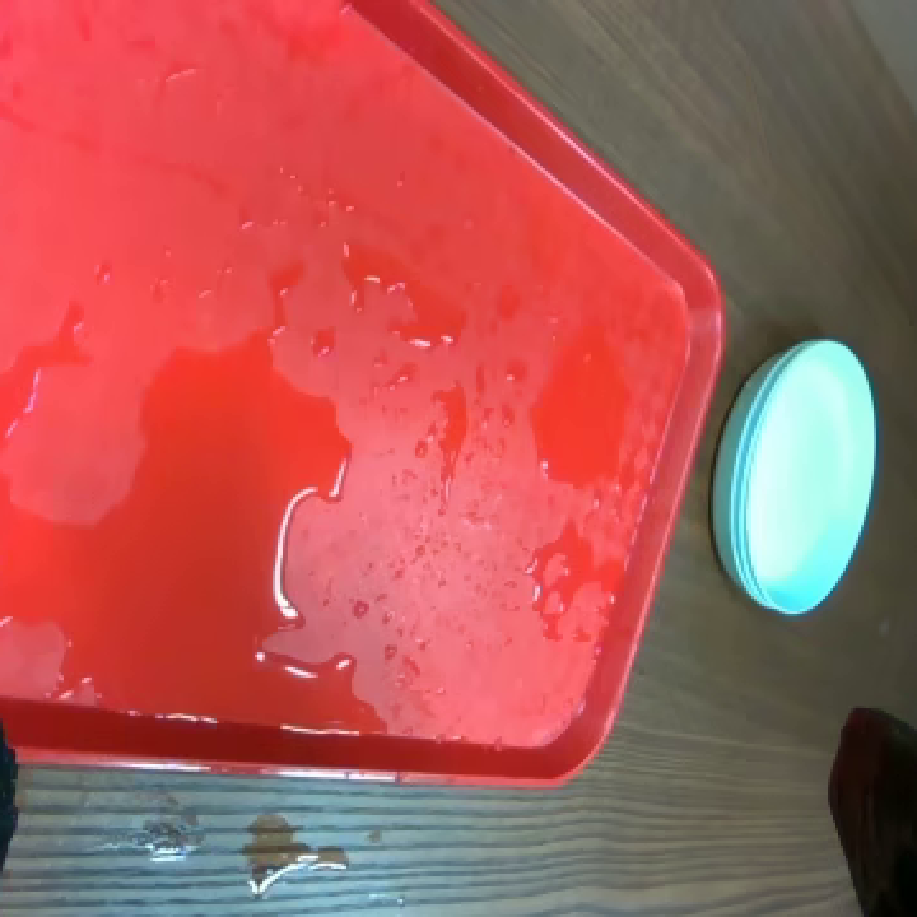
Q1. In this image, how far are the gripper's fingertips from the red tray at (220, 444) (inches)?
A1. 8.7 in

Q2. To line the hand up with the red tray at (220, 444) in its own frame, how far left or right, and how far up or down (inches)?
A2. left: 2.9 in / down: 2.2 in

